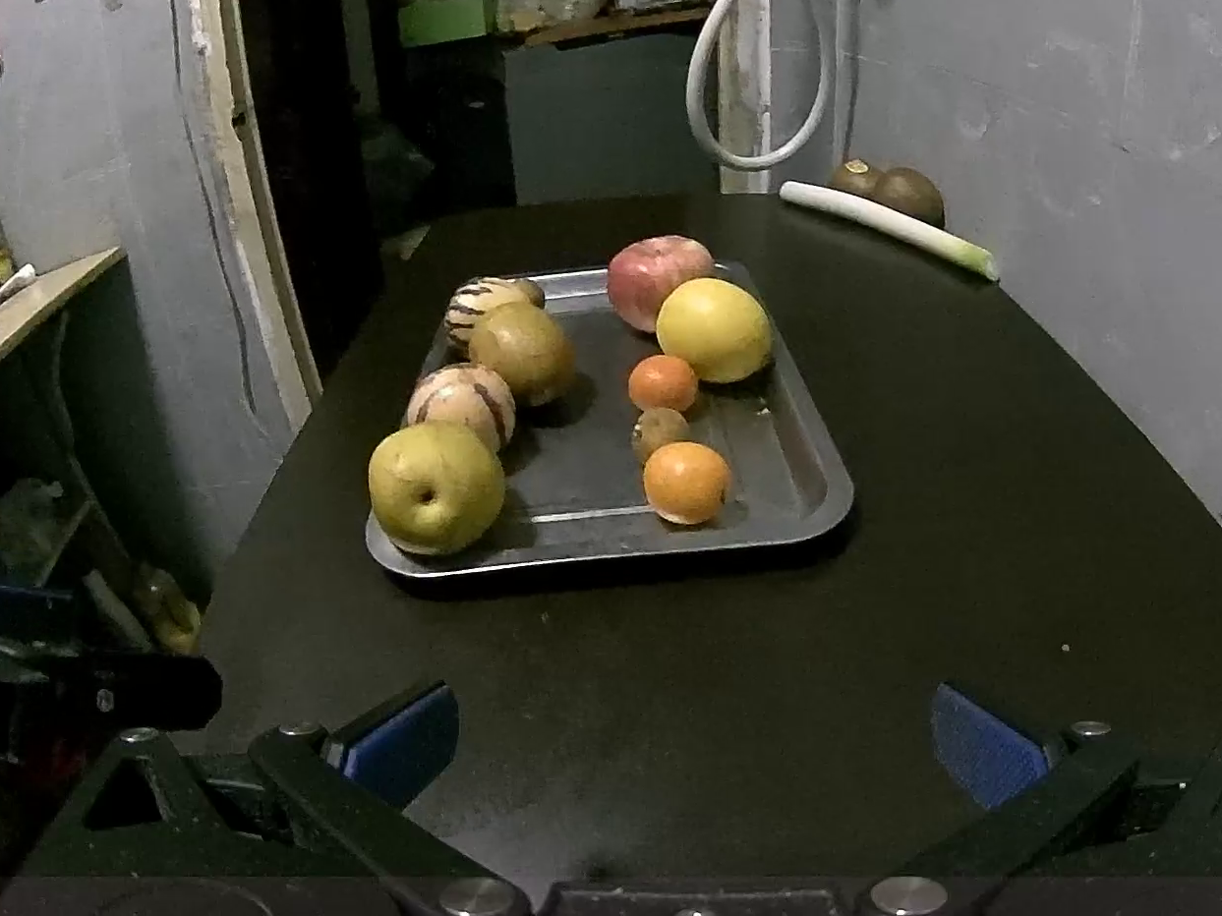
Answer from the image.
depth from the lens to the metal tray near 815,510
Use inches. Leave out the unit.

12.1

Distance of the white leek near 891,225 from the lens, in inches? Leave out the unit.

23.0

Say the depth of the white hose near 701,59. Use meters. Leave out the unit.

0.712

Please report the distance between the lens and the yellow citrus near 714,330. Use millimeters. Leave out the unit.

368

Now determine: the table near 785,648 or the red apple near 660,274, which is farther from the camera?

red apple

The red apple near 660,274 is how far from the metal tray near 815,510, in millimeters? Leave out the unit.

186

